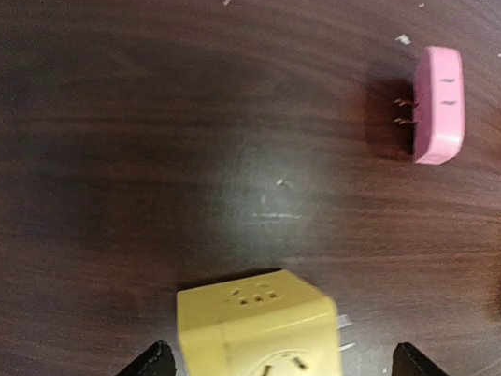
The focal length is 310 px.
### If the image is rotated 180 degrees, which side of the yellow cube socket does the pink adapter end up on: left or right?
left

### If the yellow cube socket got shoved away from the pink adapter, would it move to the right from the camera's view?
no

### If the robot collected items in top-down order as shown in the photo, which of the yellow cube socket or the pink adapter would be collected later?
the yellow cube socket

